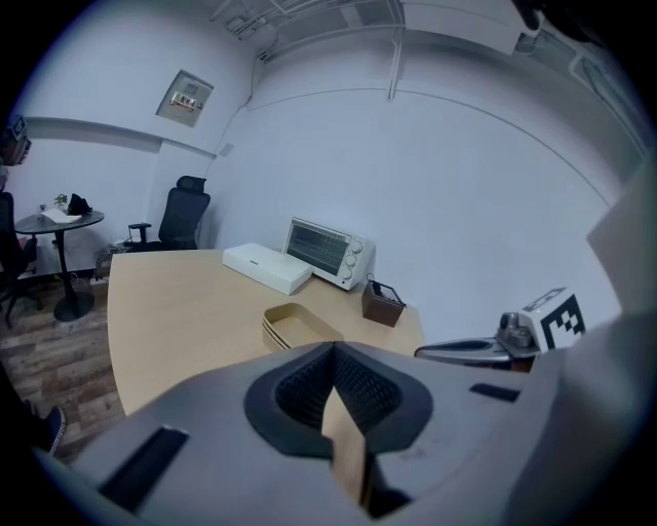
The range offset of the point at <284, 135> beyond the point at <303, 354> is 100.7 cm.
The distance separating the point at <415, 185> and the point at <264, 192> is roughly 116.8 cm.
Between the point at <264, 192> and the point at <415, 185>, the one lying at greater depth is the point at <264, 192>.
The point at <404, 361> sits 7.4 cm from the camera.
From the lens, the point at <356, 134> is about 86.1 cm away.
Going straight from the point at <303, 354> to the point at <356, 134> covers 123.0 cm.
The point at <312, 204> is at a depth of 103.7 cm.
